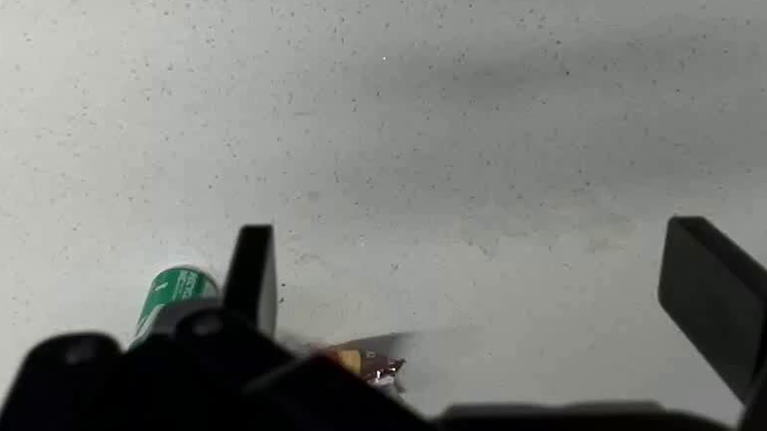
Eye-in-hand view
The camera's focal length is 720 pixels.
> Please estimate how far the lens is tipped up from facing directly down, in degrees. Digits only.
33
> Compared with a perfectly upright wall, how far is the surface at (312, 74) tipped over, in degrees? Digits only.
90
